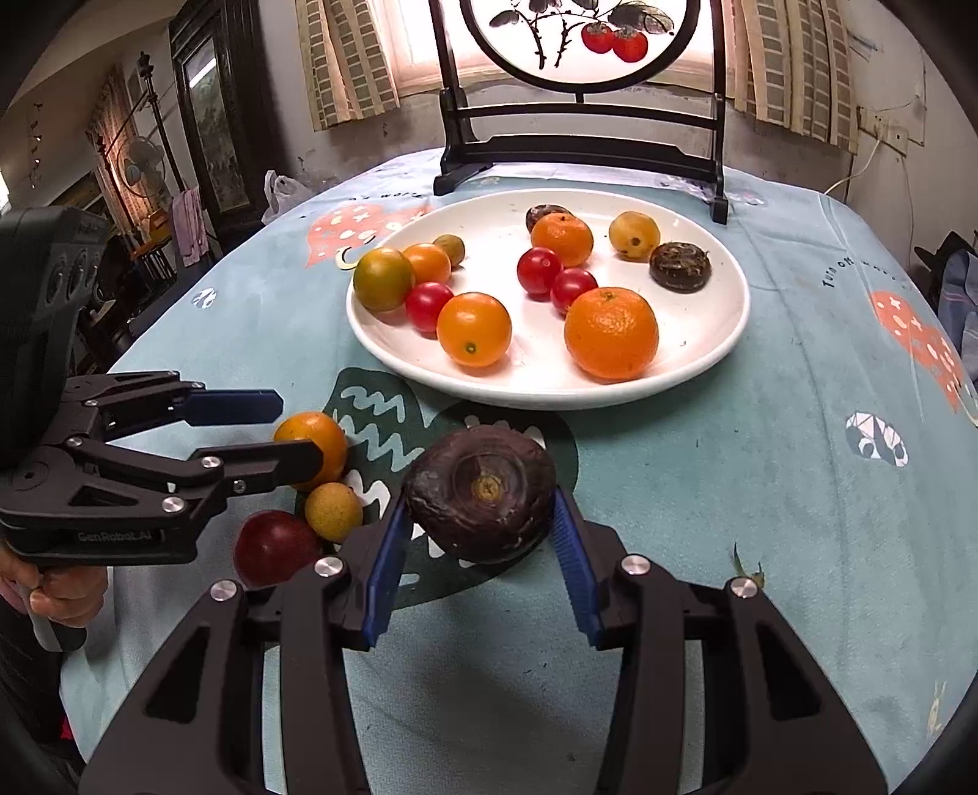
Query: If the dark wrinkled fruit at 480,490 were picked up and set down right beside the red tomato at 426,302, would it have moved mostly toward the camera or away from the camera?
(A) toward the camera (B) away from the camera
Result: (B) away from the camera
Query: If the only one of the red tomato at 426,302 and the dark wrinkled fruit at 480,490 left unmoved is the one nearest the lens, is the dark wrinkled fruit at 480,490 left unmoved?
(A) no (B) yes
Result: (B) yes
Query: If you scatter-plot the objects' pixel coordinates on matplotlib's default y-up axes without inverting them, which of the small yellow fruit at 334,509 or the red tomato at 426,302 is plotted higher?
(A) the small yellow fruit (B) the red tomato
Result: (A) the small yellow fruit
